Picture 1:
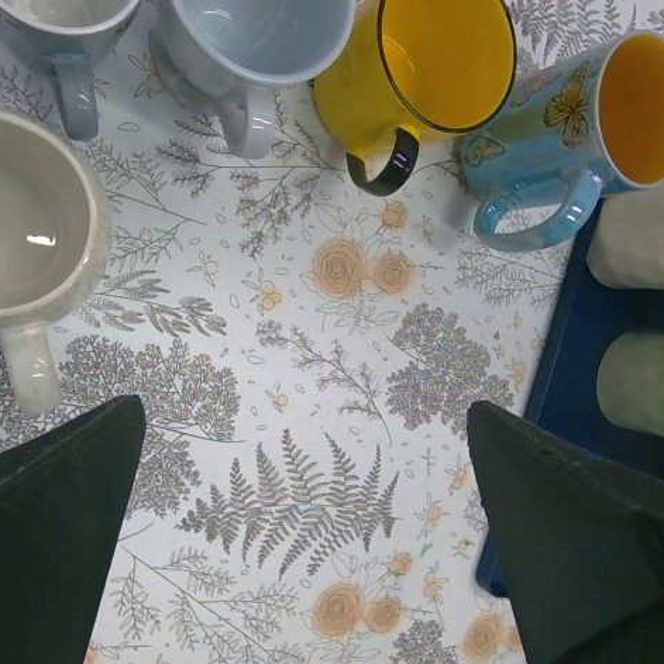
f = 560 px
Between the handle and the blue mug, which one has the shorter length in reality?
the handle
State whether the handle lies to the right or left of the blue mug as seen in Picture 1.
left
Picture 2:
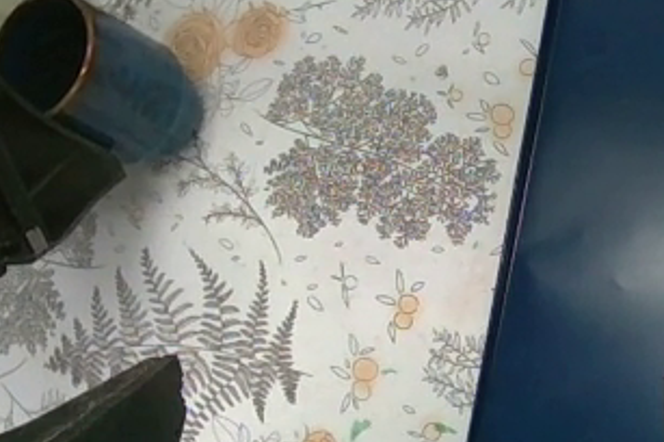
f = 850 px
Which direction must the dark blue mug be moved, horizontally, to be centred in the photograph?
right
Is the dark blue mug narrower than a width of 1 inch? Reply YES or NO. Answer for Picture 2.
NO
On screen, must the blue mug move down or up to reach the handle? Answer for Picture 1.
down
